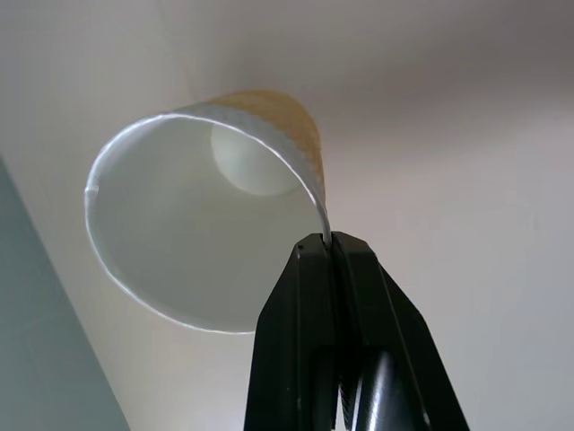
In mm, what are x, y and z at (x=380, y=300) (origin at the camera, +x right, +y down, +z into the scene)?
(17, 16, 66)

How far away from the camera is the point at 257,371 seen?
59 millimetres

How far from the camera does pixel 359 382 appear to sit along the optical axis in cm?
6.2

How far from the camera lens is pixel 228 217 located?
17.6cm

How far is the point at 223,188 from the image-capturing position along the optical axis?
0.185 m

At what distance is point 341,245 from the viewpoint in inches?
3.18

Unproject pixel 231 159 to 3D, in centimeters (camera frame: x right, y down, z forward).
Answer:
(-2.8, -2.9, 18.1)

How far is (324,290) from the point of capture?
0.228 feet

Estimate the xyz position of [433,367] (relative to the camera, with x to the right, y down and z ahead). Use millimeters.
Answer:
(24, 25, 58)

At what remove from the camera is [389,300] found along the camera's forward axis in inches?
2.60

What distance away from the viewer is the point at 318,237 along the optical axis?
9.3 cm

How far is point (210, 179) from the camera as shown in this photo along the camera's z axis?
178 millimetres
